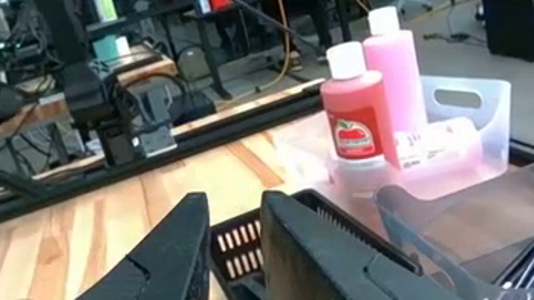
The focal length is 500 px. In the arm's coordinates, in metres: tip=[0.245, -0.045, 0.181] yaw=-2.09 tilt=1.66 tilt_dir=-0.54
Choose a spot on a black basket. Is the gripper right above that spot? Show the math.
Black basket: at (234, 244)
Where the gripper would land: below the picture
Offset right in the picture ≈ -0.028 m
Offset up in the picture ≈ 0.282 m
Picture right, in the arm's axes = (cos(yaw), sin(yaw)) = (cos(-2.09), sin(-2.09)) = (-0.496, -0.868)
Picture up, in the arm's axes = (-sin(yaw), cos(yaw)) = (0.868, -0.496)
Move = offset right × picture right + offset up × picture up = -0.028 × (-0.496, -0.868) + 0.282 × (0.868, -0.496) = (0.259, -0.116) m
Goal = tip + move = (0.245, -0.045) + (0.259, -0.116) = (0.504, -0.161) m
Length of the move = √(0.259² + (-0.116)²) = 0.284 m
Lined up (within 0.02 m)? 0.284 ≥ 0.02, so no
